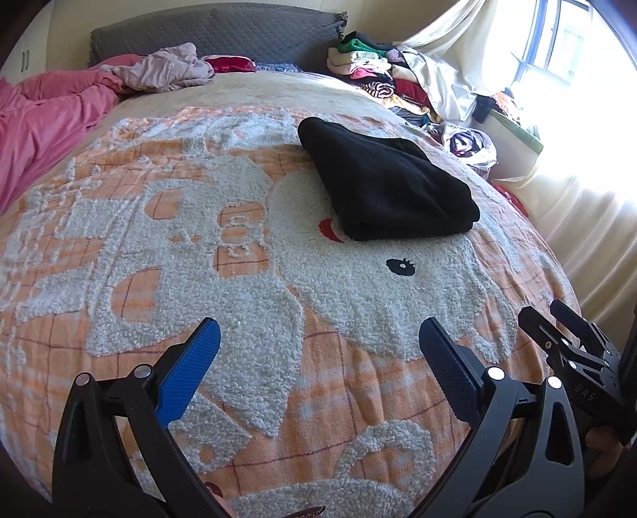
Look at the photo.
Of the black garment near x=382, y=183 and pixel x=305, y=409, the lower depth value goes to pixel x=305, y=409.
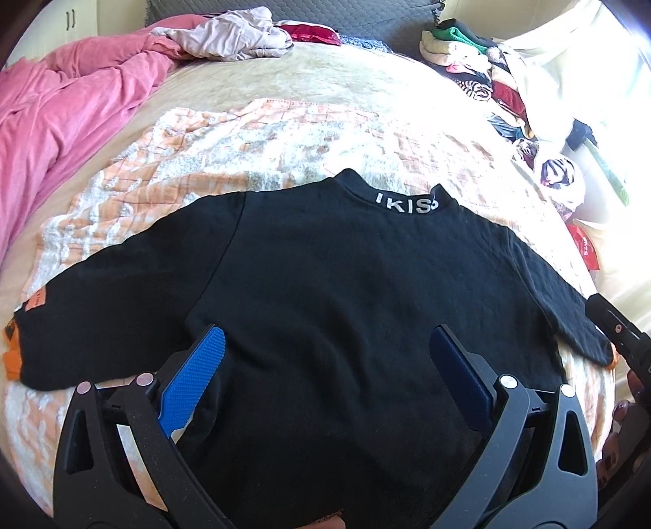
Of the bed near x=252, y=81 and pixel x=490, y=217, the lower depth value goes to pixel x=490, y=217.
